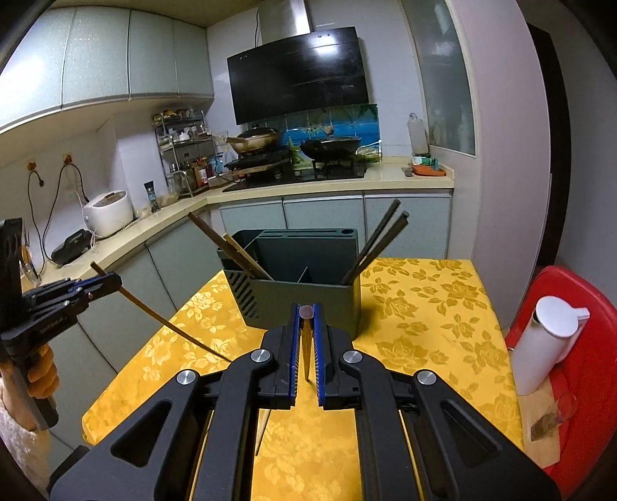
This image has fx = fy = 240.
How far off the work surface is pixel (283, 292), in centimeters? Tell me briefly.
It's 9.4 centimeters up.

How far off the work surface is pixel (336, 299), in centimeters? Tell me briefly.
Its height is 8.9 centimeters.

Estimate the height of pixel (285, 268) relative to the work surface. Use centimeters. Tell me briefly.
Its height is 10.9 centimeters.

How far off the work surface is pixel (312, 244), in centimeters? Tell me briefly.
It's 15.2 centimeters up.

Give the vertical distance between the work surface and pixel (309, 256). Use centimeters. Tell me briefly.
Its height is 13.2 centimeters.

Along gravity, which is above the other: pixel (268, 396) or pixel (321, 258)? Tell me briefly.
Pixel (268, 396) is higher.

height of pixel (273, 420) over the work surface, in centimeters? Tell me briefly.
It's 0.0 centimeters up.

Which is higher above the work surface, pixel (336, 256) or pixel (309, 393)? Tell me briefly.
Pixel (336, 256) is higher.

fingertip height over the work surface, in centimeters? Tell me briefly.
The drop is 20.6 centimeters.

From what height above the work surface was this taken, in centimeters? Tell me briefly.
It's 29.6 centimeters up.

